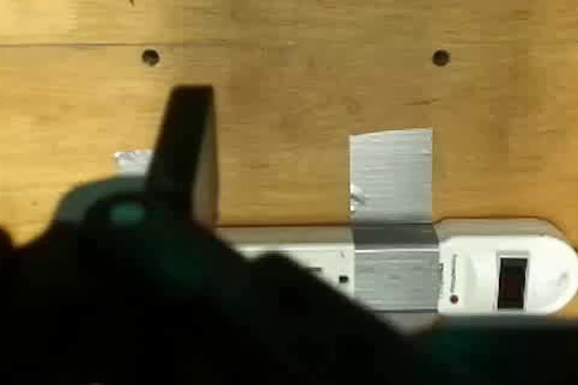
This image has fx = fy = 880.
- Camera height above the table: 475 mm
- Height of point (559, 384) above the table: 399 mm
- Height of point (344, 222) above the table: 0 mm
